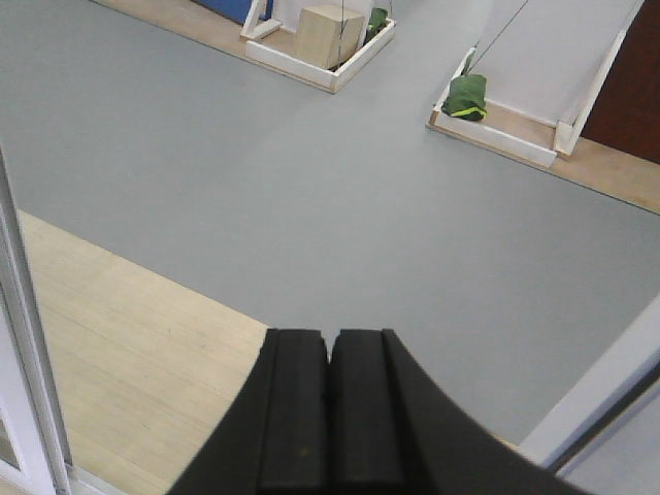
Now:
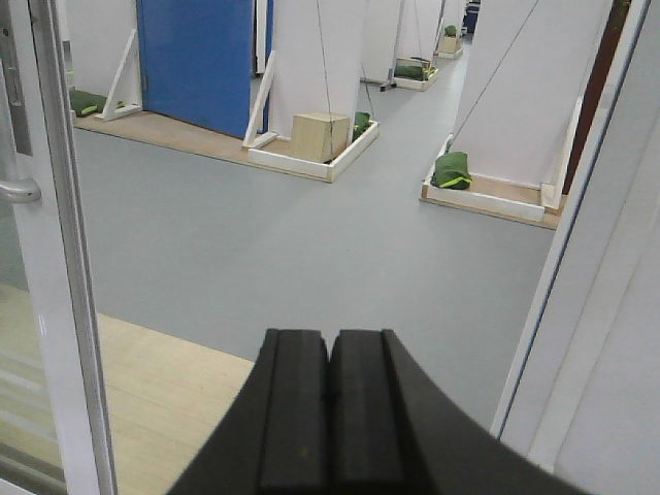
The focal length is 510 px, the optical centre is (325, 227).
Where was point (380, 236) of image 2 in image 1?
[378, 167]
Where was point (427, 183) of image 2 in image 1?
[437, 108]
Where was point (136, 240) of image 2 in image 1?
[113, 143]
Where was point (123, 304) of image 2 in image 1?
[93, 222]
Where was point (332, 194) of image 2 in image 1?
[333, 108]
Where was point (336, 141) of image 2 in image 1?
[346, 45]
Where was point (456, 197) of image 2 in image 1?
[466, 129]
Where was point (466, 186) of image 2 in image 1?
[479, 118]
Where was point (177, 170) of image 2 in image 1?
[165, 57]
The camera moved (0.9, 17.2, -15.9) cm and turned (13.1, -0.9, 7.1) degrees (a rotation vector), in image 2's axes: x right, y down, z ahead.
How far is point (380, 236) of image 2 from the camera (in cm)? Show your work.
Match in image 1: (378, 167)
Lens distortion: small
With the camera's turn undone = (378, 167) rotated by (-13.1, 0.9, -7.1) degrees = (385, 277)
Parallax in y = 277 - 236 = 41 px
Pixels from centre = 277 - 227 = 50 px
Depth = (focal length × move down - pixels from centre × move ahead) / parallax = (510 × 17.2 - 50 × (-15.9)) / 41 = (8772 - (-795)) / 41 = 9567 / 41 = 233.3 cm
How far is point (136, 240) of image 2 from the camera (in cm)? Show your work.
Match in image 1: (113, 143)
Lens distortion: small
With the camera's turn undone = (113, 143) rotated by (-13.1, 0.9, -7.1) degrees = (122, 286)
Parallax in y = 286 - 240 = 46 px
Pixels from centre = 286 - 227 = 59 px
Depth = (focal length × move down - pixels from centre × move ahead) / parallax = (510 × 17.2 - 59 × (-15.9)) / 46 = (8772 - (-938.1)) / 46 = 9710.1 / 46 = 211.1 cm
